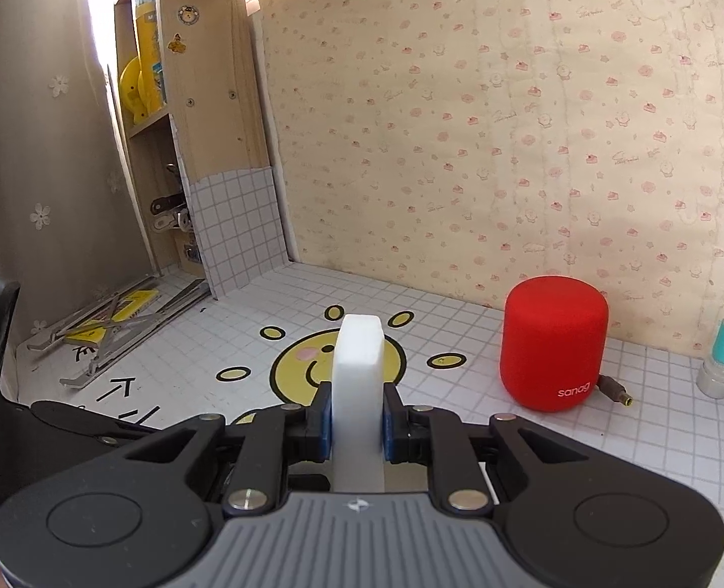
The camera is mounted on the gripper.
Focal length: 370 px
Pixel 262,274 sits 53.8 centimetres from the camera.
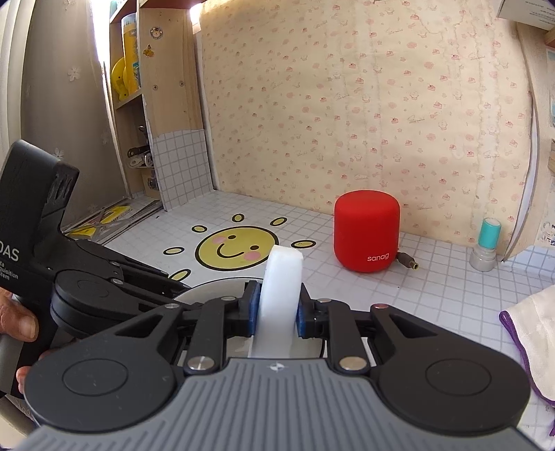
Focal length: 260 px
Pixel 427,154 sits 29.6 centimetres from the camera.
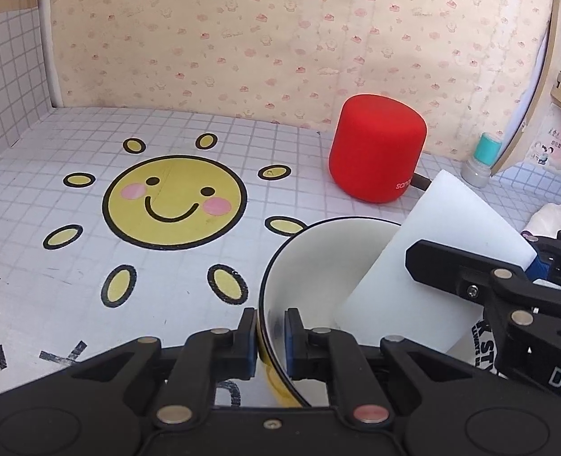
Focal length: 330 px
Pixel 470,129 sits 36.6 centimetres from the camera.
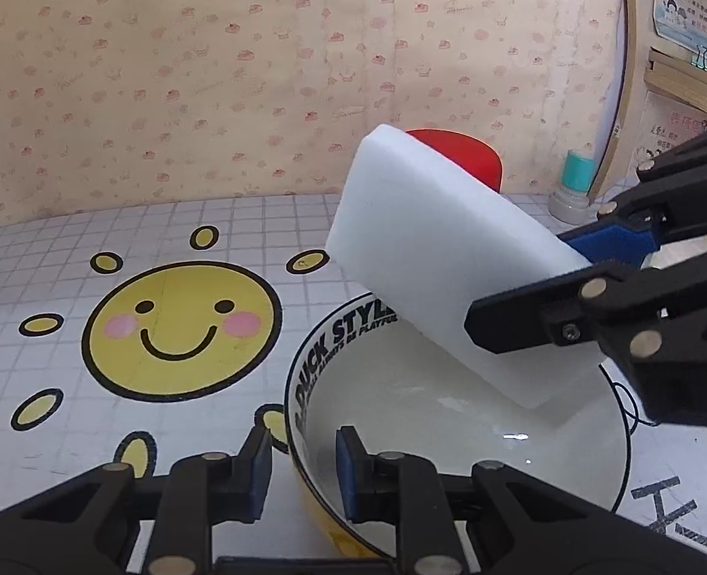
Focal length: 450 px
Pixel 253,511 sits 9.2 centimetres from the camera.
